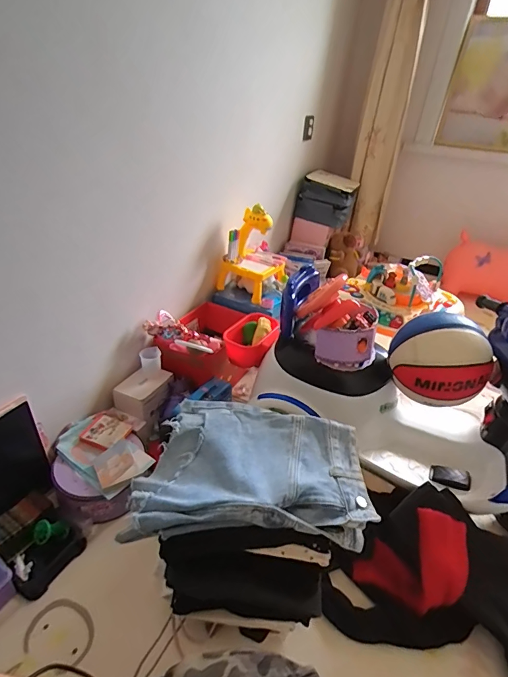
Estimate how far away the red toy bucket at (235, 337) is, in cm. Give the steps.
Edge pixels: (222, 335), (279, 335)
True size ~ 15.9 cm
Size in pixels = 279 - 222 = 57 px
Focal length ~ 390 px
Depth = focal length * true size / size in pixels = 390 * 15.9 / 57 = 108.8 cm
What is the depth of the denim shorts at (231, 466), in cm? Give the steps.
Edge pixels: (128, 506), (380, 517)
True size ~ 41.0 cm
Size in pixels = sqrt((380 - 128)**2 + (517 - 506)**2) = 252 px
Depth = focal length * true size / size in pixels = 390 * 41.0 / 252 = 63.5 cm
